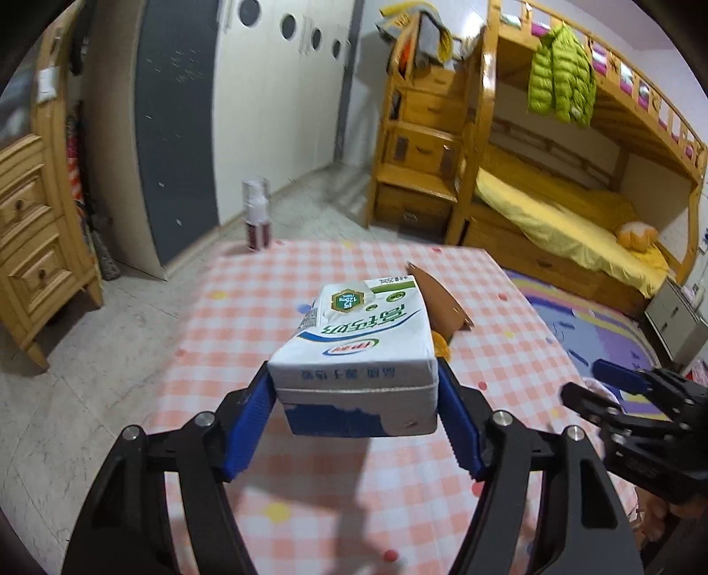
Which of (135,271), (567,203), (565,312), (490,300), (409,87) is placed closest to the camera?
(490,300)

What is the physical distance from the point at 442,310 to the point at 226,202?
3.947ft

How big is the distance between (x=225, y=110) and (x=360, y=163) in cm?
183.7

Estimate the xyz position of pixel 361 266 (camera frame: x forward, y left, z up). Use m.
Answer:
(0.348, -0.011, 0.042)

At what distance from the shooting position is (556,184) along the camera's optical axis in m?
1.730

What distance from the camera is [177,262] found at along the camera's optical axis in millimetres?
931

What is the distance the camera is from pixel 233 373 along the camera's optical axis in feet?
0.668

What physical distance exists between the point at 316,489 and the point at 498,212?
1319 millimetres

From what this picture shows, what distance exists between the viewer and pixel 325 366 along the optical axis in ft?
0.305

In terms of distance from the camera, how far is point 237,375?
20.3cm

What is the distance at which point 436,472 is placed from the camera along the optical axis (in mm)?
159

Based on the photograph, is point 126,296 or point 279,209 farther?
point 279,209

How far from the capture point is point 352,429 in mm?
100

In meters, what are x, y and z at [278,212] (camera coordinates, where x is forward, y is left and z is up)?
(1.453, 0.424, 0.493)

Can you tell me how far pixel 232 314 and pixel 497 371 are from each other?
269mm

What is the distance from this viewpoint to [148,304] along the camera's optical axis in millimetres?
789

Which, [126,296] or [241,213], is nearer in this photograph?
[126,296]
